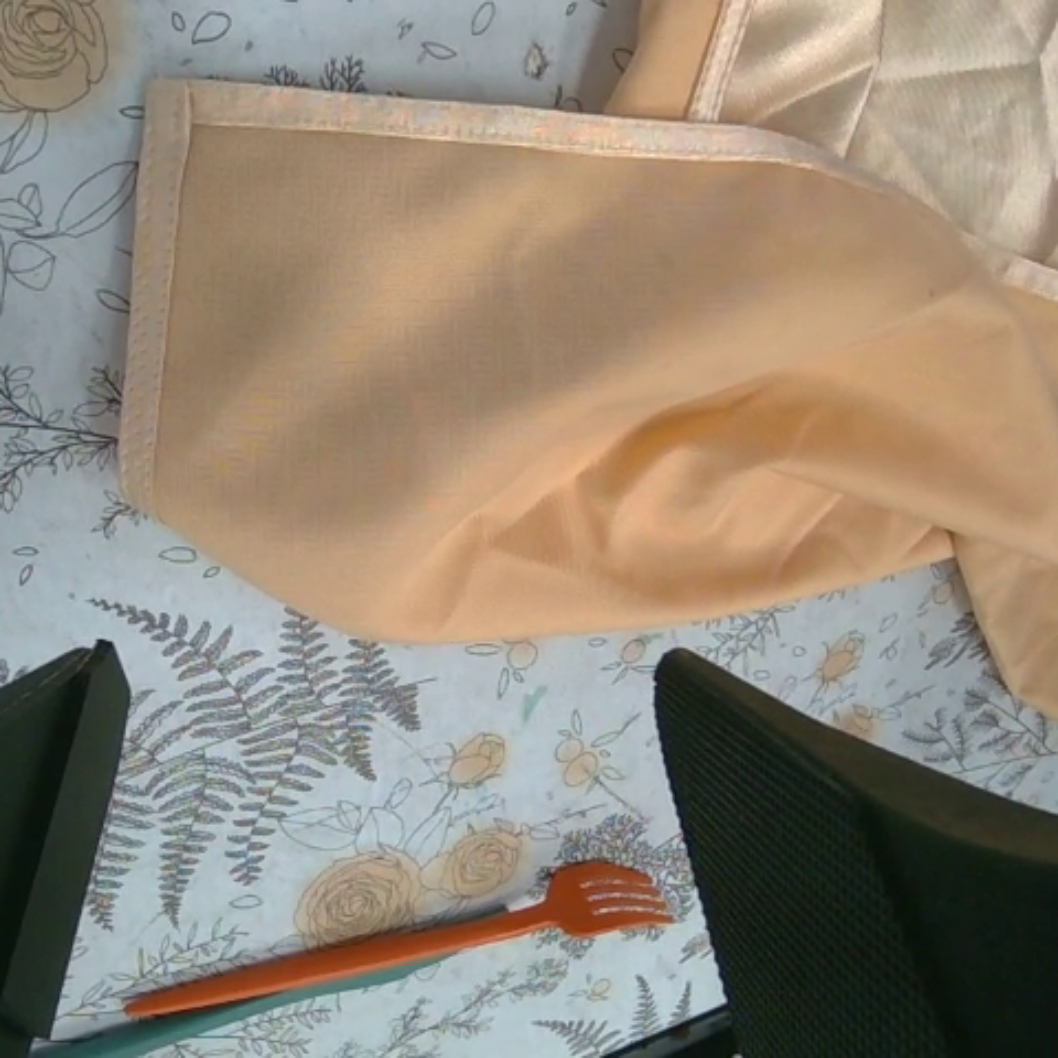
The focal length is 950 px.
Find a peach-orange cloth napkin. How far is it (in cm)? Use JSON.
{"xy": [583, 373], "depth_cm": 20.7}
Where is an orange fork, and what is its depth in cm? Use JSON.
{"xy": [602, 898], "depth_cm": 30.7}
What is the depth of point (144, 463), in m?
0.201
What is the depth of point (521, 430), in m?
0.208
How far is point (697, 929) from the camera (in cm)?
35.3
